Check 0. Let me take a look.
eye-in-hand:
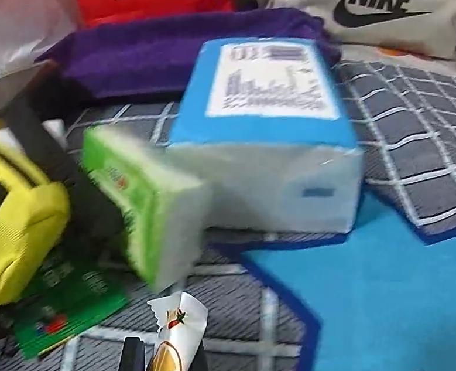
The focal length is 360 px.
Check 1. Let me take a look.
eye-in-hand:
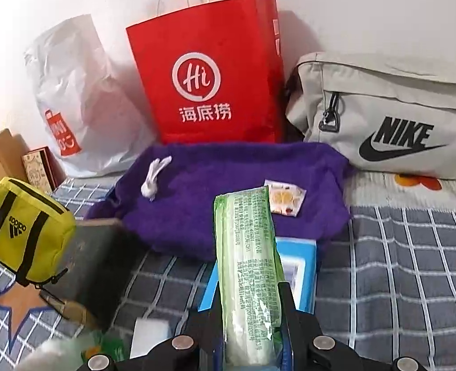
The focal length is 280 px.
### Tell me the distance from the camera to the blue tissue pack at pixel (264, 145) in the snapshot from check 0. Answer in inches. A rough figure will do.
6

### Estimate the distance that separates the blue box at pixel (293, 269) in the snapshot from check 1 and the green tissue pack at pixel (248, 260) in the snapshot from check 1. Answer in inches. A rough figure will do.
5

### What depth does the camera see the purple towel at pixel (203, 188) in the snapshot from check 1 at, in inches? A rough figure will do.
17

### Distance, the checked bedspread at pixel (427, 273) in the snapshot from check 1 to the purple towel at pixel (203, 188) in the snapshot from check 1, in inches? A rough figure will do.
13

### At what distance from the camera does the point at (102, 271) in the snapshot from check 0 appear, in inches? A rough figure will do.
7

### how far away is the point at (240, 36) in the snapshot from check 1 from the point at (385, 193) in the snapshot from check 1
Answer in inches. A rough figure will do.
12

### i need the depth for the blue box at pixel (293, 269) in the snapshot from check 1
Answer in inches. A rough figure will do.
9

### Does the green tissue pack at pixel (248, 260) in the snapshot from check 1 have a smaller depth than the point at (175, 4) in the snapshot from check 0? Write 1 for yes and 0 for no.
1

